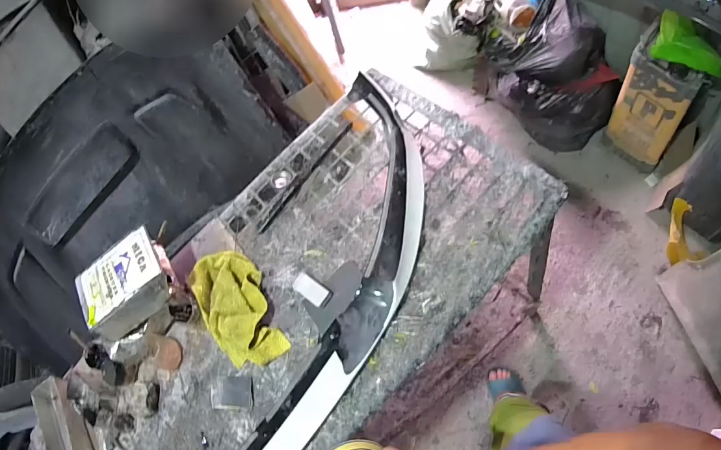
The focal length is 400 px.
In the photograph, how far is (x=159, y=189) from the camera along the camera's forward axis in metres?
1.612

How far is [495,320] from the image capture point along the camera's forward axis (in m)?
1.453

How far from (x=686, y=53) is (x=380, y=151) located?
112.9cm

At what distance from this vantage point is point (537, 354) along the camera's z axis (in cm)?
135.8

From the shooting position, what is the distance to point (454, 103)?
1986mm

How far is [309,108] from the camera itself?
1.849 metres

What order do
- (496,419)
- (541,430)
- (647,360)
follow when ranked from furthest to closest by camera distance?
1. (647,360)
2. (496,419)
3. (541,430)

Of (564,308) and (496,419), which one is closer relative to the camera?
(496,419)

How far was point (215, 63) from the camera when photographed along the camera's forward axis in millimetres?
1396

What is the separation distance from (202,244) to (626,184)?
175.8 centimetres

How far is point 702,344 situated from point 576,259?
0.660 m

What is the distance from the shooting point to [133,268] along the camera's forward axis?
783 millimetres

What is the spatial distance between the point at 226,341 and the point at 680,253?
165.2cm

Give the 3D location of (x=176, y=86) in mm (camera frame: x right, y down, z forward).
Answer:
(-758, -528, 1409)

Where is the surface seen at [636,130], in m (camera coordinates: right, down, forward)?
(1.188, -0.416, 1.398)

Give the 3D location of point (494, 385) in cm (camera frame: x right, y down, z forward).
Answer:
(46.4, 59.2, 130.5)

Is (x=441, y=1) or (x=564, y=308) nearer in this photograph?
(x=564, y=308)

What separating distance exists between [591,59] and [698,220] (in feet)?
2.976

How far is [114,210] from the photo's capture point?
154.8cm

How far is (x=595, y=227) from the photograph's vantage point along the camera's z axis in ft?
4.926

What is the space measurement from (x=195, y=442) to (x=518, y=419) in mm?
709

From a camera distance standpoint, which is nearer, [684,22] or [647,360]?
[684,22]

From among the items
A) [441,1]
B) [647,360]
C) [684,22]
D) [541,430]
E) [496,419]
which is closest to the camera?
[541,430]
